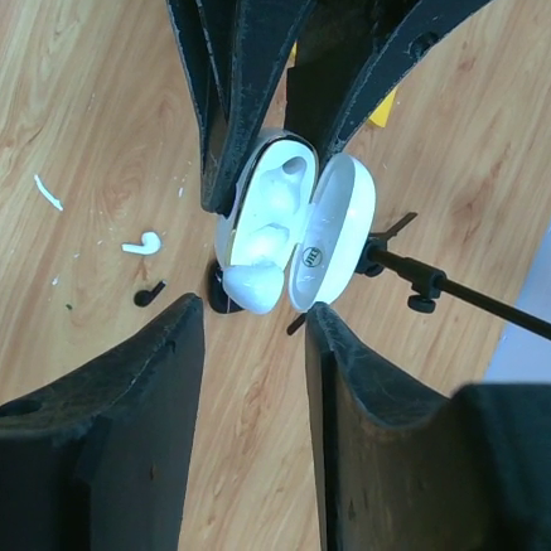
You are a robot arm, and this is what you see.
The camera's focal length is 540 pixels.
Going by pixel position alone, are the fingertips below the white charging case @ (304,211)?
Yes.
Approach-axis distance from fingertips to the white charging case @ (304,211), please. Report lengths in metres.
0.040 meters.
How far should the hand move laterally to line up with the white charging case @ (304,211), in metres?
0.016 meters right.
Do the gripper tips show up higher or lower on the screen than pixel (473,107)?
Lower.
